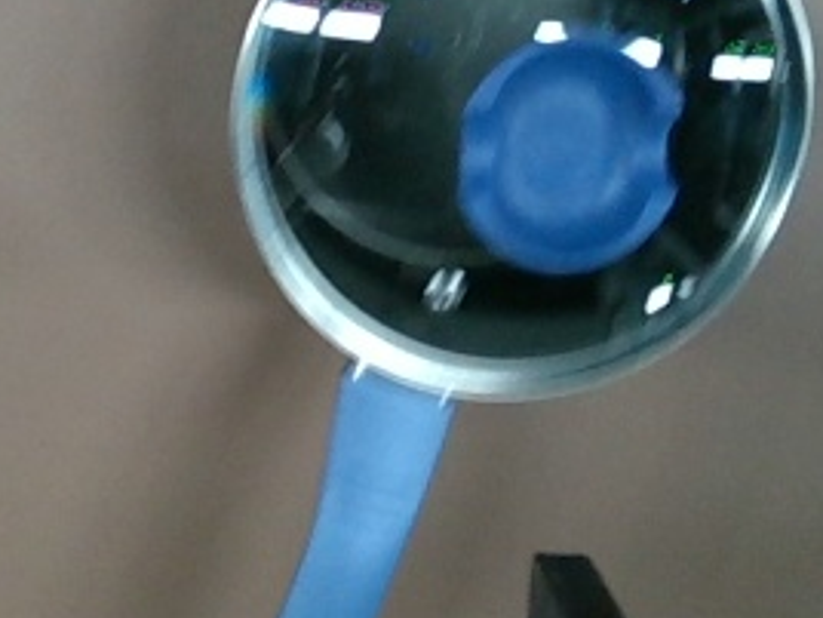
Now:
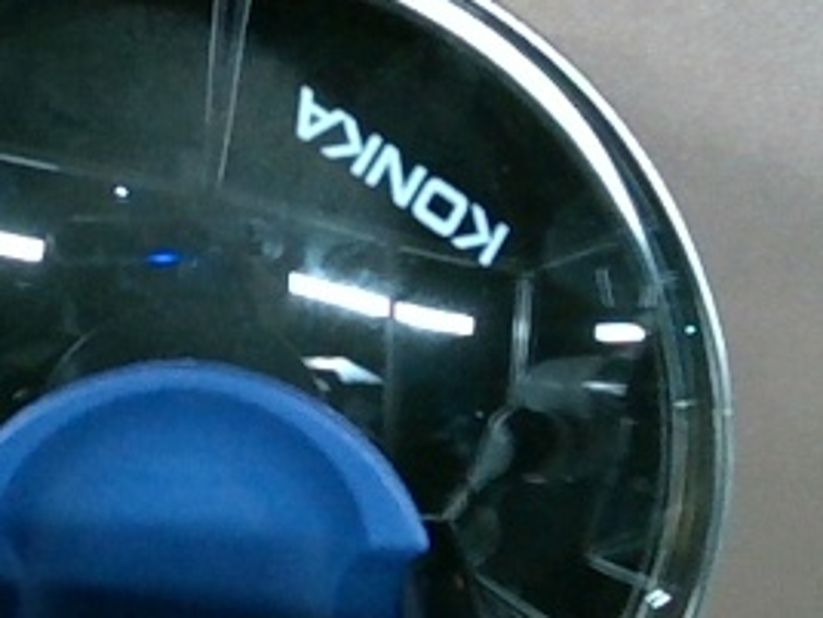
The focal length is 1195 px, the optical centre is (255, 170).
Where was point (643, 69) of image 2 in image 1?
out of view
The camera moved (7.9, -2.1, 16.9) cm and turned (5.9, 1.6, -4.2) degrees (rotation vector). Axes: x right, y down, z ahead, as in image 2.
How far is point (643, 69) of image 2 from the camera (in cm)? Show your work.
Same point in image 1: out of view, so can't triangulate
Depth by eye ~ 26.0 cm
